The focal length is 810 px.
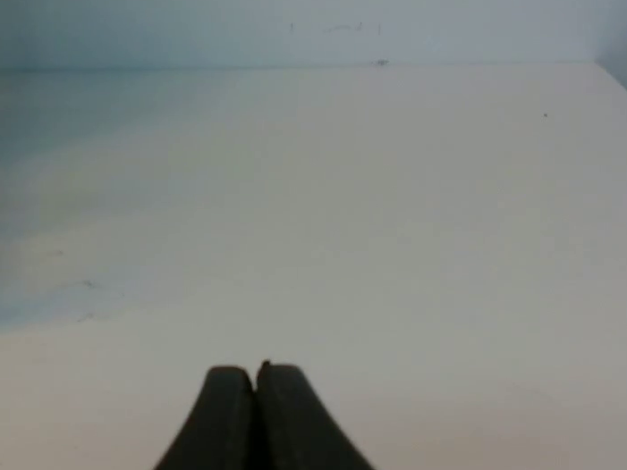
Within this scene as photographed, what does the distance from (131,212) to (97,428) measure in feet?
0.481

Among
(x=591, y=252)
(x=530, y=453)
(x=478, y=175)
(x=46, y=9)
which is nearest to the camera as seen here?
(x=530, y=453)

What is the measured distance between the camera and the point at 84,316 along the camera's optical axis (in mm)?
358

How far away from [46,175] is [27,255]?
7.6cm

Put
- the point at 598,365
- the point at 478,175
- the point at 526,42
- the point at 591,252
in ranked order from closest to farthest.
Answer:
1. the point at 598,365
2. the point at 591,252
3. the point at 478,175
4. the point at 526,42

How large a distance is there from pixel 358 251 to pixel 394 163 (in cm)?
9.3

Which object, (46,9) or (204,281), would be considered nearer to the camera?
(204,281)

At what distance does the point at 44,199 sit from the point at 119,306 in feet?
0.331

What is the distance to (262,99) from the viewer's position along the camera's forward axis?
541 mm

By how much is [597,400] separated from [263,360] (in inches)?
5.35

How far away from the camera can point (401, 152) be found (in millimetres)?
496

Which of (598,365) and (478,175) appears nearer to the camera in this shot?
(598,365)

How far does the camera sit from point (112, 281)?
379mm

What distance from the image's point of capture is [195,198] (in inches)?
17.38

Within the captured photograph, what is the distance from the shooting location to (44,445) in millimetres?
300

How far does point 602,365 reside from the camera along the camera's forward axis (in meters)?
0.361

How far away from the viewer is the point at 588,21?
599 millimetres

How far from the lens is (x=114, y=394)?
12.73 inches

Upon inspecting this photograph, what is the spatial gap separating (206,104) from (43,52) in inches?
5.05

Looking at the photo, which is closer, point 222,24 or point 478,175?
point 478,175

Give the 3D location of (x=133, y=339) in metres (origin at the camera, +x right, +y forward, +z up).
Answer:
(-0.078, 0.349, -0.046)

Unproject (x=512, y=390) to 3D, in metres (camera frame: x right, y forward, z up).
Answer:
(0.081, 0.346, -0.064)

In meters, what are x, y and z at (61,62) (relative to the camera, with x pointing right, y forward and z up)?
(-0.178, 0.559, 0.123)
